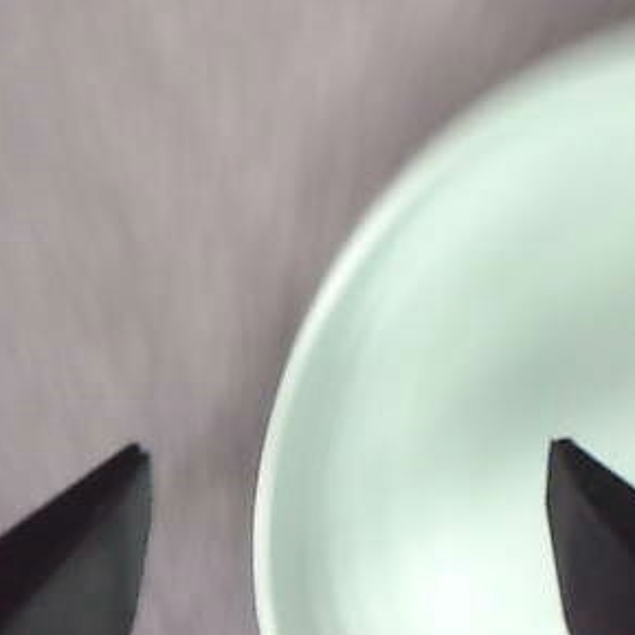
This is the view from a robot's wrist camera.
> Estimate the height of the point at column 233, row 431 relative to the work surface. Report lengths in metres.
0.000 metres
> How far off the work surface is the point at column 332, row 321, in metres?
0.023 metres
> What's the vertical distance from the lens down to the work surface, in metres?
0.224 metres
